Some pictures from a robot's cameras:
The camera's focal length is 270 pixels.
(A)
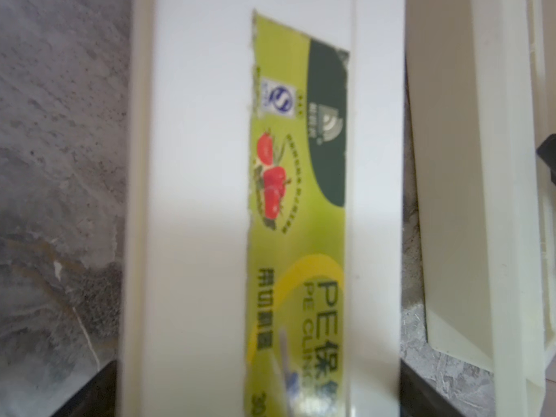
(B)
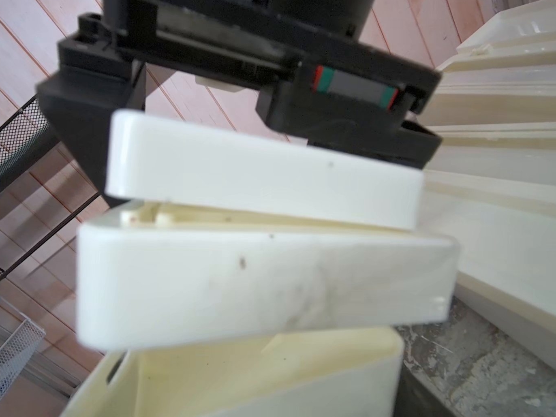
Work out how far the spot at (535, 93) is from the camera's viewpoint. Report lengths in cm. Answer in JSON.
{"estimate_cm": 27.2}

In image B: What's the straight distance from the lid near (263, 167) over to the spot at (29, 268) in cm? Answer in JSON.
{"estimate_cm": 64.3}

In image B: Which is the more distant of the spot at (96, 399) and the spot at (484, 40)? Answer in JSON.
{"estimate": "spot at (484, 40)"}

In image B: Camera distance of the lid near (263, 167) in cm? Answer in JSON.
{"estimate_cm": 5.3}

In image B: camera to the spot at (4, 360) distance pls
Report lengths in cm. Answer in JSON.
{"estimate_cm": 45.0}

